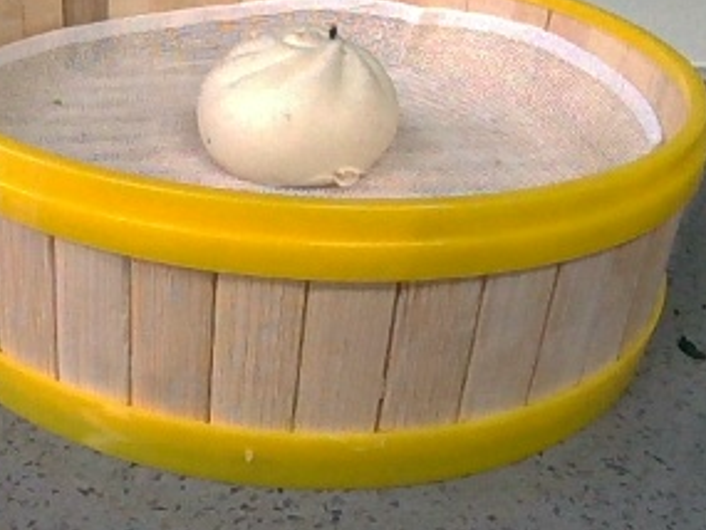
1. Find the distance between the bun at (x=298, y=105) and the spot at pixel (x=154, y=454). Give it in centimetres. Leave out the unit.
11.1
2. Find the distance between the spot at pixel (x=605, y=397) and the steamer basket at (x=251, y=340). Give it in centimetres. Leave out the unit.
9.6
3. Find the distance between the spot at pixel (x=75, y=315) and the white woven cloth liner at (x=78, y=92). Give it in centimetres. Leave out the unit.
14.6
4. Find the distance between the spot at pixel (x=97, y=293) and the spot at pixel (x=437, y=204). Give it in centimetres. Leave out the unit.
6.8
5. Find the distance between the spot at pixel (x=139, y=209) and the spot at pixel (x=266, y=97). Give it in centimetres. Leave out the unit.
10.1
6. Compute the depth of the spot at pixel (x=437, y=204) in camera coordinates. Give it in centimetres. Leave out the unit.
19.0
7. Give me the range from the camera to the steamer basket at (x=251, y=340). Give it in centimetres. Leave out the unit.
19.2
